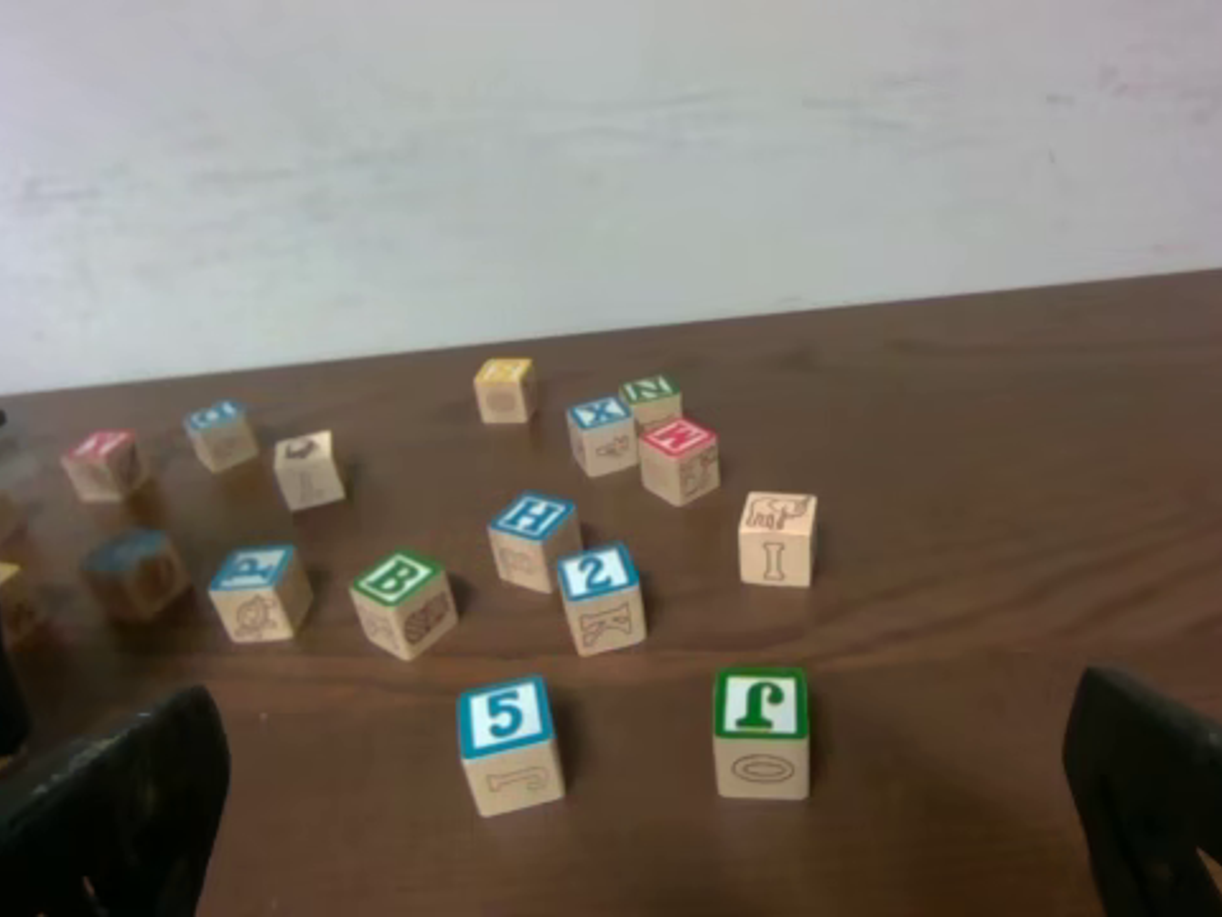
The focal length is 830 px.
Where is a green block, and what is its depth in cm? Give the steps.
Pixel: (759, 696)
Opposite edges: (714, 703), (805, 703)
Size in the image = 805 - 714 = 91 px
Actual size ≈ 3.0 cm
Distance from the camera = focal length · actual size / size in the image = 830 · 3.0 / 91 = 27.4 cm
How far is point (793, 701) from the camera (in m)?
0.27
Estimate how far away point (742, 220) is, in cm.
58.7
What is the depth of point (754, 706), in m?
0.27
